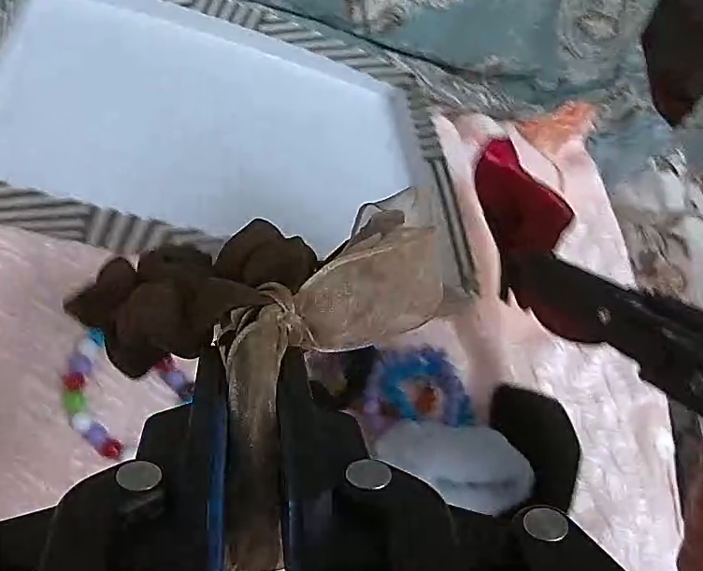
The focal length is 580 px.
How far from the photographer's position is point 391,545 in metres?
0.066

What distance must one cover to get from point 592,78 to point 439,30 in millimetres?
284

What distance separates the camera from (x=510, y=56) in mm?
573

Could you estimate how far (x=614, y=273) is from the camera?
57.4cm

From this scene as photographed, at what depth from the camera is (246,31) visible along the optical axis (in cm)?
41.9

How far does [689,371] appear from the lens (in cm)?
16.7

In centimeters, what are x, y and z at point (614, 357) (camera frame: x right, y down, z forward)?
(24.7, 7.0, 49.7)

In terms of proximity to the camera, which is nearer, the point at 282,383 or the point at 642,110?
the point at 282,383

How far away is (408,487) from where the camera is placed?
7.6 centimetres

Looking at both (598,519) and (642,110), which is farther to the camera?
(642,110)

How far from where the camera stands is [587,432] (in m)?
0.418

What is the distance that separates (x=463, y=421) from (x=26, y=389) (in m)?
0.246

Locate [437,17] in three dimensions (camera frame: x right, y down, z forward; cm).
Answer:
(9.3, -25.9, 52.1)

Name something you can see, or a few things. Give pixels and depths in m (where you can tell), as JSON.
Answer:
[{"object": "purple-blue bead bracelet", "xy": [418, 385]}, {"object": "striped white-lined box", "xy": [179, 112], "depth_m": 0.361}]

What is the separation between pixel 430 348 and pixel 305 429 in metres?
0.266

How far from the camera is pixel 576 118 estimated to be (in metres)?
0.626

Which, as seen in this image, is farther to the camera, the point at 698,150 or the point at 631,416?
the point at 698,150

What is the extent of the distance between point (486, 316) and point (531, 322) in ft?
0.243
